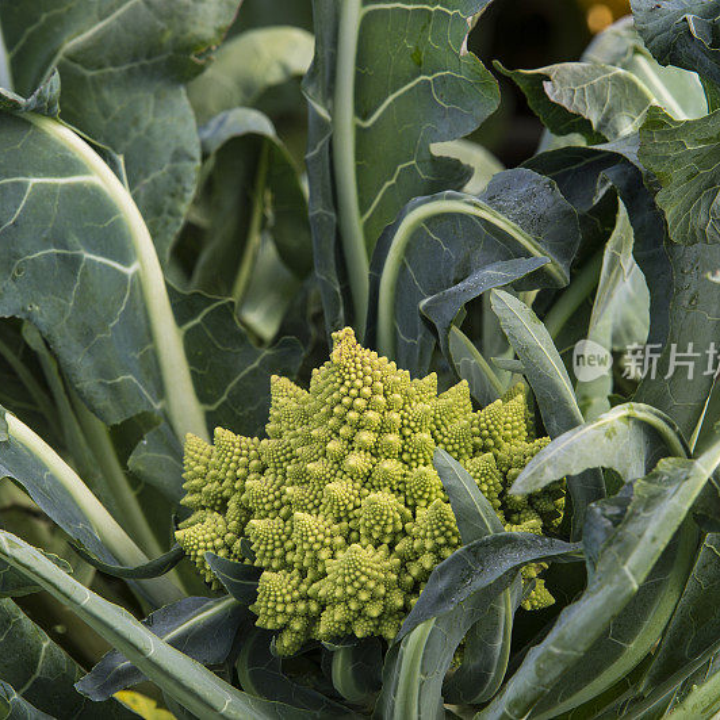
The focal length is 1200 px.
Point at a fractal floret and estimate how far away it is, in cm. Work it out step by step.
Pixel: (355, 493)
Endpoints: (184, 547), (547, 439)
Size in pixels = √((547 - 184)² + (547 - 439)²) = 379 px
True size ≈ 14.3 cm
Distance from the camera = focal length × true size / size in pixels = 1200 × 14.3 / 379 = 45.3 cm
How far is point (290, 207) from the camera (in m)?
0.69
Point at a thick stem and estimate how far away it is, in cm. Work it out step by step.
Pixel: (152, 290)
Endpoints: (52, 119), (206, 439)
Size in pixels = √((206 - 52)² + (439 - 119)²) = 355 px
True size ≈ 16.5 cm
Distance from the camera = focal length × true size / size in pixels = 1200 × 16.5 / 355 = 55.8 cm
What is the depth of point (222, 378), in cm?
57.0
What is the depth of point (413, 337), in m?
0.53
